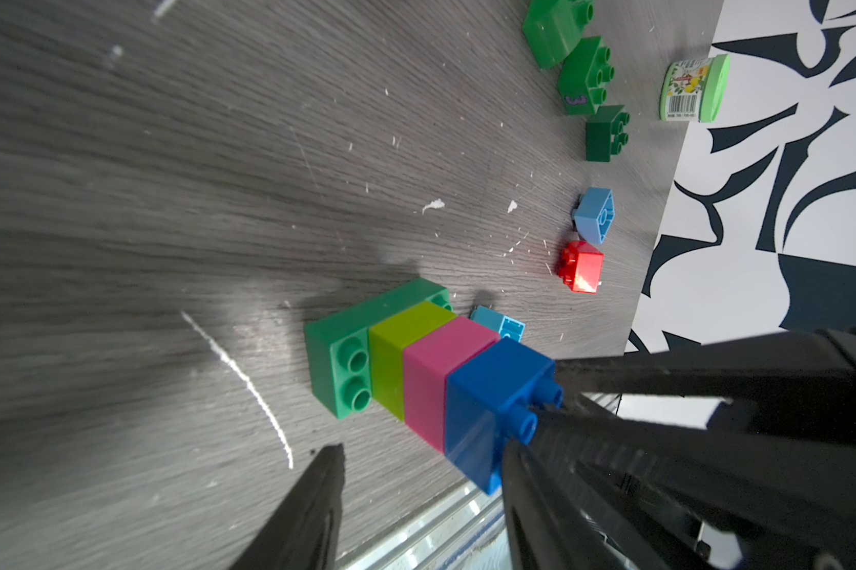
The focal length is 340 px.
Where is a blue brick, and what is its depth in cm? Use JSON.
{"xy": [504, 384], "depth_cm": 10.0}
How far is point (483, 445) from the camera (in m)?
0.097
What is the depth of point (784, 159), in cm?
55.8
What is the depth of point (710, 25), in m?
0.529
